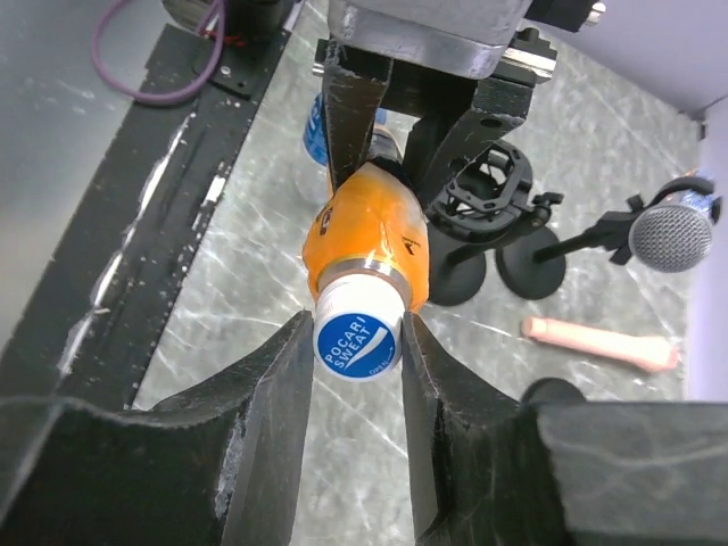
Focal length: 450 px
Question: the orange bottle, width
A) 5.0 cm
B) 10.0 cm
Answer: A)

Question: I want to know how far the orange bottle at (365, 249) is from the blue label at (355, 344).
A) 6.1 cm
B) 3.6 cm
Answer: B)

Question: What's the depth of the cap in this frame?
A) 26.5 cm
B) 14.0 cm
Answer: B)

